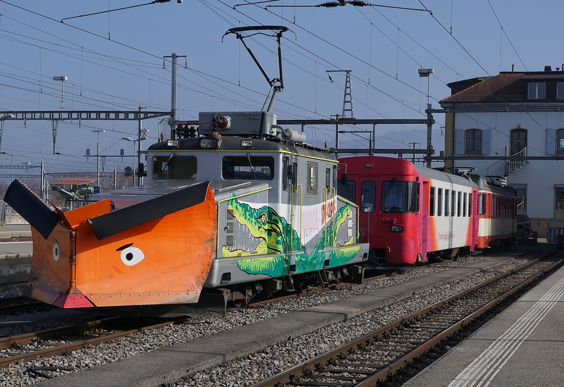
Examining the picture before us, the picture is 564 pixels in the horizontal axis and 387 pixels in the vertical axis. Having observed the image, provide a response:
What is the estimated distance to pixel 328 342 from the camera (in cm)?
891

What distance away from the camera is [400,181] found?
17708 millimetres

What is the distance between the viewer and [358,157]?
59.0 ft

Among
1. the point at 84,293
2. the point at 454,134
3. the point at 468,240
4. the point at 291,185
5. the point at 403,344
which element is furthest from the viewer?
the point at 454,134

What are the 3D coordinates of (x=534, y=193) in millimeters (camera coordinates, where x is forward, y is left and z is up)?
(47516, -18382, -19)

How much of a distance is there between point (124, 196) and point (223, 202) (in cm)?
138

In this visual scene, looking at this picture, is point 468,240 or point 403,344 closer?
point 403,344

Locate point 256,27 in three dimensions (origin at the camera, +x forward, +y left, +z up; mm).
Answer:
(12636, 485, 3209)

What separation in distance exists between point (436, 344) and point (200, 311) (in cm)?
347

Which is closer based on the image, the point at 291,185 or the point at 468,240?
the point at 291,185

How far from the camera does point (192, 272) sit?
8719 mm

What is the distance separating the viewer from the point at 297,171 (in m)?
11.3

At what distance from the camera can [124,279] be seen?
812 cm

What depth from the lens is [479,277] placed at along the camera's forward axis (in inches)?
745

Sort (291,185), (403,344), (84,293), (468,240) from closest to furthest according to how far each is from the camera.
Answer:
(84,293), (403,344), (291,185), (468,240)

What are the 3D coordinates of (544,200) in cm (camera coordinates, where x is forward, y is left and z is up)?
(4714, -1896, -48)

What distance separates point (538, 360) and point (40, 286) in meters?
6.29

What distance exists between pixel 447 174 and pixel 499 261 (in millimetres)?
4620

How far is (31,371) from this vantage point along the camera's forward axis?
6.81m

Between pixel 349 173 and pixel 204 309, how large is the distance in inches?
364

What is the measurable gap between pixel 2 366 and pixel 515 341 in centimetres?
647

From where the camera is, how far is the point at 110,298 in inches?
315
